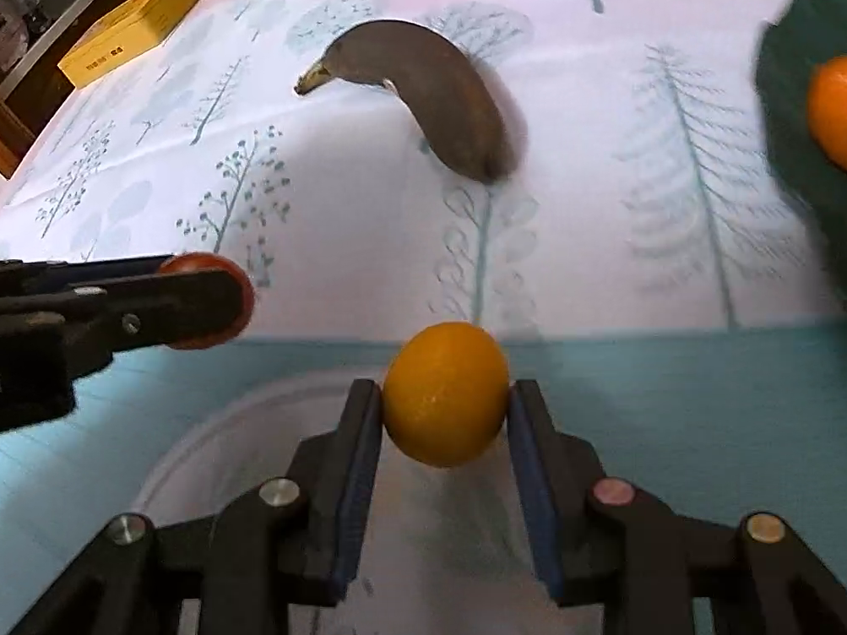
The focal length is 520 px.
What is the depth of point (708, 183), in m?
0.163
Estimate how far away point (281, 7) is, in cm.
38.0
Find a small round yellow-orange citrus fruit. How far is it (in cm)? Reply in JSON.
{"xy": [443, 388], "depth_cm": 11.0}
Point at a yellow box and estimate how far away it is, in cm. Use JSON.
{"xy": [129, 30], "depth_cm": 44.3}
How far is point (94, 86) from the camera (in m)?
0.484
